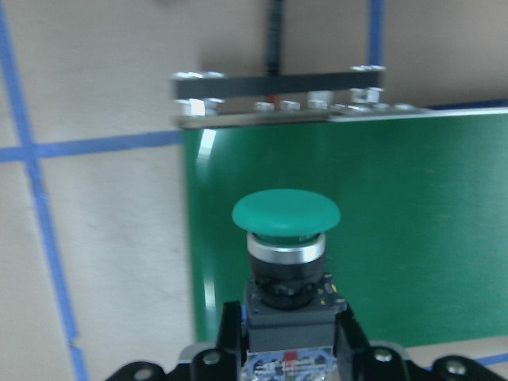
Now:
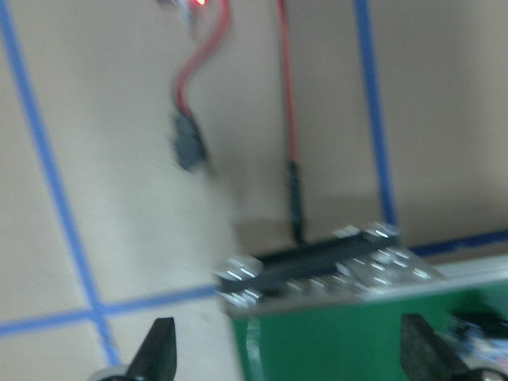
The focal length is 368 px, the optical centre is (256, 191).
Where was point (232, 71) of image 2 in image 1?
out of view
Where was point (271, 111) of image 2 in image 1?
out of view
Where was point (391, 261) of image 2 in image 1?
moved
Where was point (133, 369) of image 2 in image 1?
on the gripper
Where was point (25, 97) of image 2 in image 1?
out of view
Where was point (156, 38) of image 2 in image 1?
out of view
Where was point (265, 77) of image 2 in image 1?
out of view
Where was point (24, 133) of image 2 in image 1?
out of view
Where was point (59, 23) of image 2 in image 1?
out of view
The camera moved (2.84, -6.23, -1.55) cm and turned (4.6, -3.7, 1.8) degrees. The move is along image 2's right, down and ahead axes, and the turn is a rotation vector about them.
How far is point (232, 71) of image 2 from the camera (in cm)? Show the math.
Match in image 1: out of view, so can't triangulate
Estimated depth ≈ 25.2 cm
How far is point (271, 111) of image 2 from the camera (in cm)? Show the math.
Match in image 1: out of view, so can't triangulate
Estimated depth ≈ 25.9 cm
